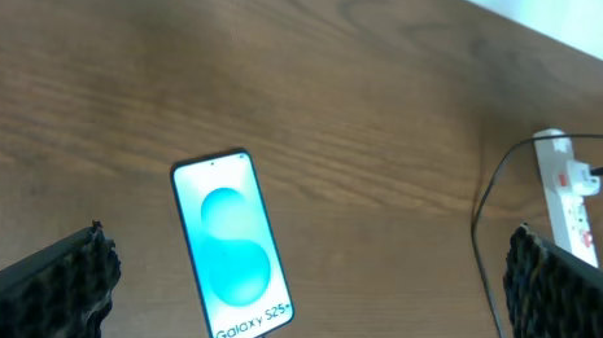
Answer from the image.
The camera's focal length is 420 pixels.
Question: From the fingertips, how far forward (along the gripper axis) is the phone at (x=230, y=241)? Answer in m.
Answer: 0.208 meters in the pointing direction.

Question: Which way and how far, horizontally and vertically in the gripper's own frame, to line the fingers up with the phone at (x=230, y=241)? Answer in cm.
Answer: Move 7.5 centimeters left and 19.5 centimeters down.

